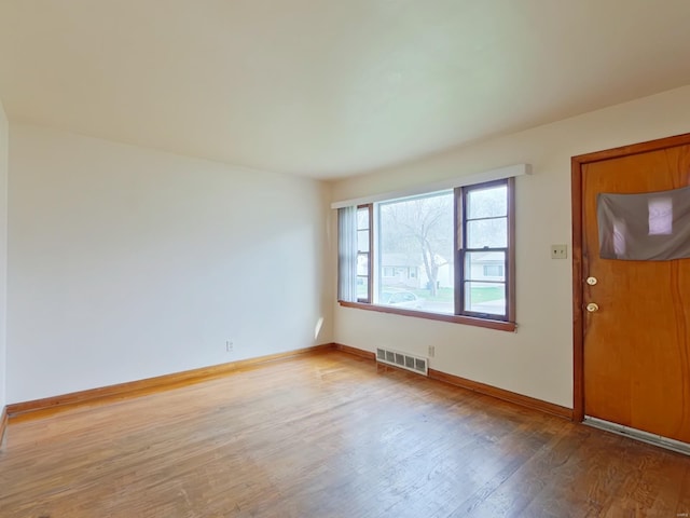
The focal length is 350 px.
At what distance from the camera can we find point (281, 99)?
2600 mm

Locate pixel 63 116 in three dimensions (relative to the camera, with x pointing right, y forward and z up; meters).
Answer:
(-2.32, 2.89, 1.18)

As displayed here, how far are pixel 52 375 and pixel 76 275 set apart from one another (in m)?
0.91

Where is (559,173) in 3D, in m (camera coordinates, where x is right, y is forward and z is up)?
(1.84, 3.03, 0.74)

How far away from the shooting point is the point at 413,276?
4438 millimetres

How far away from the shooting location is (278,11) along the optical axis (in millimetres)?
1676

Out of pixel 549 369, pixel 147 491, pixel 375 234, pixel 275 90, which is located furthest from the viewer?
pixel 375 234

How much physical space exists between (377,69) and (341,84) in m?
0.30

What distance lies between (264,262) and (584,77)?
372 centimetres

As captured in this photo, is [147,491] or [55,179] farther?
[55,179]

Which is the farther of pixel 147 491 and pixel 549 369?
pixel 549 369

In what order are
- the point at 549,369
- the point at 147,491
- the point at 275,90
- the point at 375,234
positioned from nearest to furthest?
the point at 147,491
the point at 275,90
the point at 549,369
the point at 375,234

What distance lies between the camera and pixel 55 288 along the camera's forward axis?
3221 mm

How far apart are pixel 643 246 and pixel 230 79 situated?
10.4 feet

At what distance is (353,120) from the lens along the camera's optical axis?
2980 mm

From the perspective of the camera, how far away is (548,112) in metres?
2.85

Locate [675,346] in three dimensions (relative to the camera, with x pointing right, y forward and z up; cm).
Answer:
(233, 247, -62)

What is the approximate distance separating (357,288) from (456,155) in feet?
7.34

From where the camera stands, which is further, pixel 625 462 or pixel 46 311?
pixel 46 311

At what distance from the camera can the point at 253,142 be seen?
3.55 meters

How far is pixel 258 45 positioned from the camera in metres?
1.95

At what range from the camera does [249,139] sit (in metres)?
3.45

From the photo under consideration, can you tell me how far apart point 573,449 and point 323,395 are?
2.07 metres
